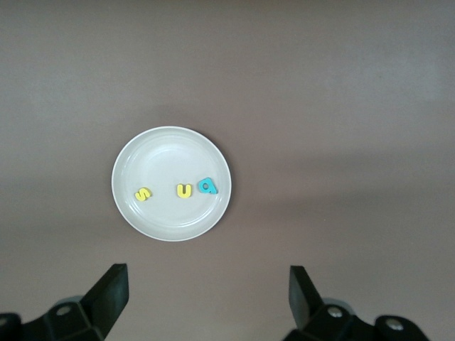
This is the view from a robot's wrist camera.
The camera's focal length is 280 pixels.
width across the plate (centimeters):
20
